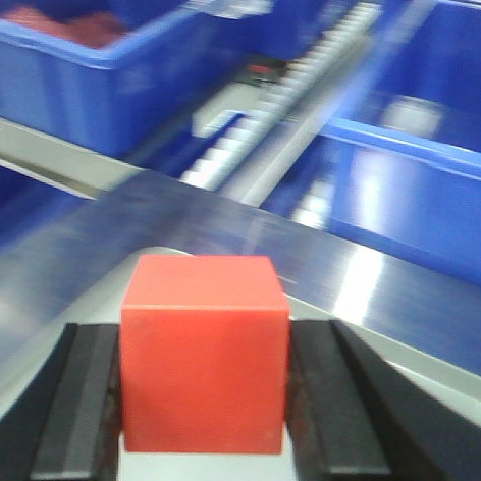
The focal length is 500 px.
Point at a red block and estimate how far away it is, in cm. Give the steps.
Position in the image: (205, 327)
Opposite edges: (120, 353), (287, 355)
Size in the image = sqrt((287 - 120)^2 + (355 - 353)^2) = 167 px
True size: about 3.4 cm
Distance = focal length * true size / size in the image = 500 * 3.4 / 167 = 10.2 cm
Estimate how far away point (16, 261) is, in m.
0.481
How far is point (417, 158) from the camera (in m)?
0.474
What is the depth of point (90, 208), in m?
0.572
